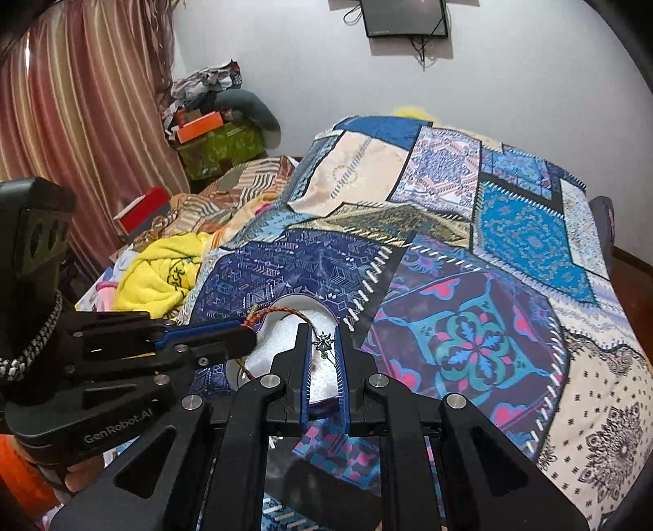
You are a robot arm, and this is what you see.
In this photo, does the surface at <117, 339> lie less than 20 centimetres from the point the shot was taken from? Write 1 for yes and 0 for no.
1

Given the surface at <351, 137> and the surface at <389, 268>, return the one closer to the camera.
The surface at <389, 268>

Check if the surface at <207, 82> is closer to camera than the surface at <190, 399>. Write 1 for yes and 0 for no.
0

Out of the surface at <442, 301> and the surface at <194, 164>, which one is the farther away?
The surface at <194, 164>

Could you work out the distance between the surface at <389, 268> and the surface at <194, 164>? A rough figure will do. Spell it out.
One hundred sixty-four centimetres

